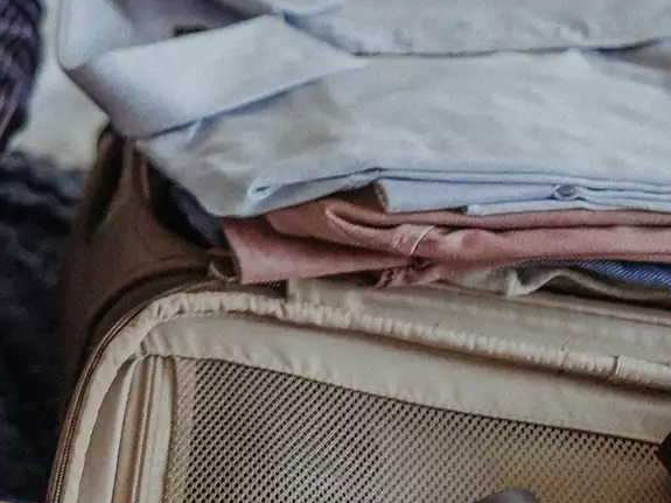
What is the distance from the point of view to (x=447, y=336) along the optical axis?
2.18 ft

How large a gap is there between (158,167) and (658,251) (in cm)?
26

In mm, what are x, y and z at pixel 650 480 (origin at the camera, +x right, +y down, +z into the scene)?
(147, 107, 659)

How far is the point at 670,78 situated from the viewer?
80 cm

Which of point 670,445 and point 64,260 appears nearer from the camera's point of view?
point 670,445

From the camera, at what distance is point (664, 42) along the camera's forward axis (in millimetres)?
822

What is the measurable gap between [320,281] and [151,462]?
0.41 ft

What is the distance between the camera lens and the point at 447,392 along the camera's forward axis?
667 millimetres

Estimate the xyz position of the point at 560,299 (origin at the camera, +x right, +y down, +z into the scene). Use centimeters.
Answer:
(11, 2, 70)

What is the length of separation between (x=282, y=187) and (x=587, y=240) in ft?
0.49

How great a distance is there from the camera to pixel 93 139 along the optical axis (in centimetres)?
126

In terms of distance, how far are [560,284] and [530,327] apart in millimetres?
34

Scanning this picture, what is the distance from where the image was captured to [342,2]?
2.83 feet

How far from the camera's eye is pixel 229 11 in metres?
0.87

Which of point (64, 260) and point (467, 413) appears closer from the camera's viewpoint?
point (467, 413)

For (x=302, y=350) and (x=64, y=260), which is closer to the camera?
(x=302, y=350)

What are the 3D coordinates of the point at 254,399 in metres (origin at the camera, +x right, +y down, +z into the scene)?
(-0.04, 0.07, 0.65)

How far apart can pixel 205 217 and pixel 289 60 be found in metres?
0.12

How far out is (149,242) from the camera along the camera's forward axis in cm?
72

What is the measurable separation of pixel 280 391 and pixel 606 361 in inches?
6.1

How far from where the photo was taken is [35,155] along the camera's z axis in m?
1.07
